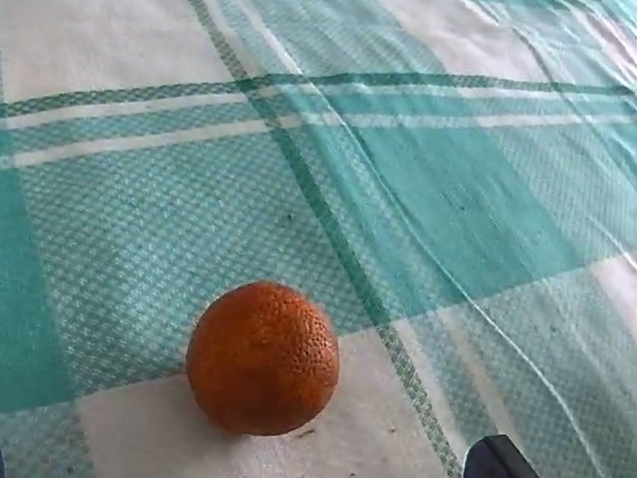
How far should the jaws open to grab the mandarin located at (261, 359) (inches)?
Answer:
1.2 in.
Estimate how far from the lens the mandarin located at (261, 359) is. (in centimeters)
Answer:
11.5 cm.
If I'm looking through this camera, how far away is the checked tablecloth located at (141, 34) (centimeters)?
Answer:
20.8 cm.
